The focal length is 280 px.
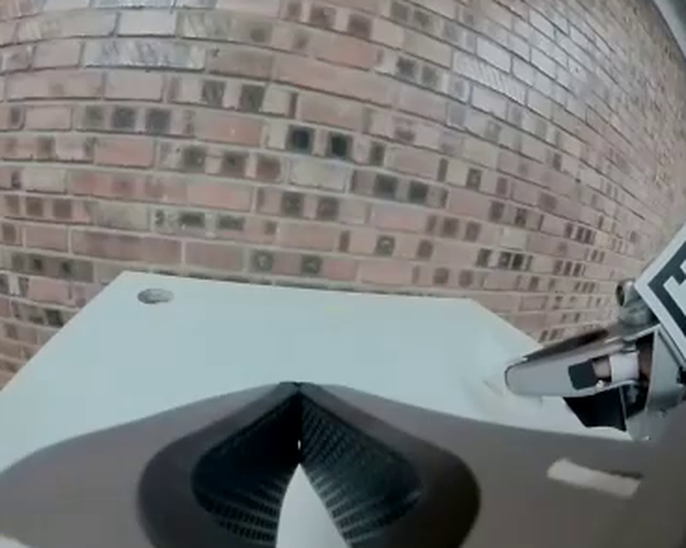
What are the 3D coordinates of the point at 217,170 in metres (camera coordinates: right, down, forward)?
(-0.220, -0.183, 0.441)

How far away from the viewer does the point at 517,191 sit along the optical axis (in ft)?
2.192

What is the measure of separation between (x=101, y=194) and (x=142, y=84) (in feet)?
0.710

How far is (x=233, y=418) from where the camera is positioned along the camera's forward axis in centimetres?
7.4

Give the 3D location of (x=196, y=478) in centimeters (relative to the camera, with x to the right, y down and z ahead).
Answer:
(-2.8, 4.3, 4.7)

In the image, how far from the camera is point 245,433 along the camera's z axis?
69mm

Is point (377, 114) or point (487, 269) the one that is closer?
point (377, 114)

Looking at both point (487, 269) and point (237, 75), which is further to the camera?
point (487, 269)

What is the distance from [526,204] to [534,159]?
119mm

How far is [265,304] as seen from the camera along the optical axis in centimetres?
46.2

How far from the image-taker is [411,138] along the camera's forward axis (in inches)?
21.01

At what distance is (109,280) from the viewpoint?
0.439 metres

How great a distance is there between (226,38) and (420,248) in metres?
0.575

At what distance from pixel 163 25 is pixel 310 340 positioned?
59.4 cm

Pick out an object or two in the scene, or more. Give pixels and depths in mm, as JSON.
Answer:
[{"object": "brick wall", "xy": [260, 107], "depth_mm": 426}]

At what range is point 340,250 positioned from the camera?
1.872ft

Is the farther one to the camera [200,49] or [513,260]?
[513,260]

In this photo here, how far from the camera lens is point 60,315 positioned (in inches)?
16.65
